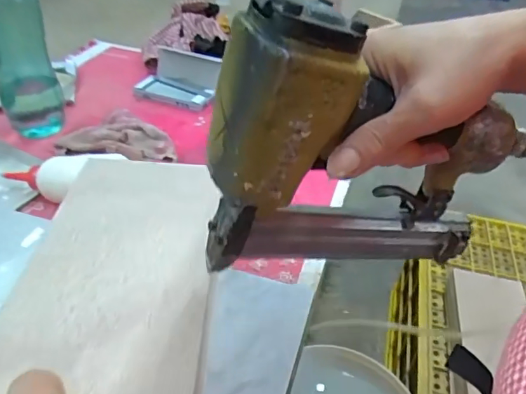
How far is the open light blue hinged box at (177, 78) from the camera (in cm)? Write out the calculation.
Edges: (136, 83), (210, 101)
Real size ≈ 12.2 cm
Apparent size = √((210 - 136)² + (101 - 83)²) = 76 px
Focal length ≈ 480 px
Distance = focal length × real size / apparent size = 480 × 12.2 / 76 = 77.1 cm
